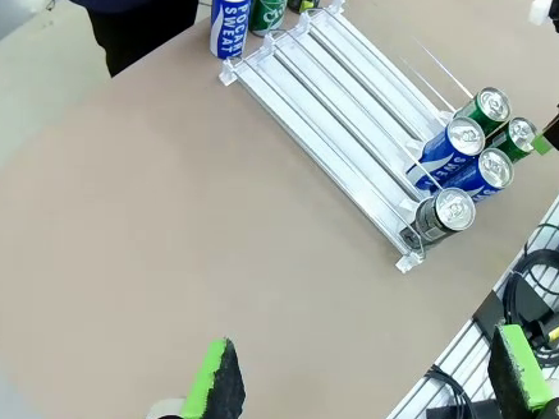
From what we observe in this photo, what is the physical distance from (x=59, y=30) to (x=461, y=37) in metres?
1.539

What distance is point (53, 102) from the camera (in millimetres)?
1526

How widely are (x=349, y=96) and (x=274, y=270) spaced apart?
0.917ft

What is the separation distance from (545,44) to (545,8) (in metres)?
0.493

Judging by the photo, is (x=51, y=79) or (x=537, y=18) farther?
(x=51, y=79)

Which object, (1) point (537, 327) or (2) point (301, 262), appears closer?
(2) point (301, 262)

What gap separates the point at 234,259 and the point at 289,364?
5.82 inches

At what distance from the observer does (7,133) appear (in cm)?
146.6

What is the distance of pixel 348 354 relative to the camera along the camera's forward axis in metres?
0.567

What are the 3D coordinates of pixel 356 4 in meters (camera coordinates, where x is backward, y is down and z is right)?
(-0.728, -0.350, 0.124)

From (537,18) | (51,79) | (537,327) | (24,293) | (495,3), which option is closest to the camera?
(537,18)

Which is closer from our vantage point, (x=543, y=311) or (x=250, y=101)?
(x=250, y=101)

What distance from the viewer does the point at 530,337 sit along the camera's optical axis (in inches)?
29.06

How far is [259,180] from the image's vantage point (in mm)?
613

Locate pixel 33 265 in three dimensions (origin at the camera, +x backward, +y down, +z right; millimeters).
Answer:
(-539, 70, -318)

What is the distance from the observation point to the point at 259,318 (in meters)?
0.564

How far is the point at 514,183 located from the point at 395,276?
0.886 feet

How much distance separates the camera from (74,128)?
59.5 centimetres

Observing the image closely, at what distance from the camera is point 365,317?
1.915 feet

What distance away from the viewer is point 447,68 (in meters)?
0.721

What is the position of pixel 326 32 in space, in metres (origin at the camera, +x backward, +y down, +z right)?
(-0.693, -0.280, 0.070)

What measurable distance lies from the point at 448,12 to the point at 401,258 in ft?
1.582

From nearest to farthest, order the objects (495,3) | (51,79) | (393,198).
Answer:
(393,198), (495,3), (51,79)
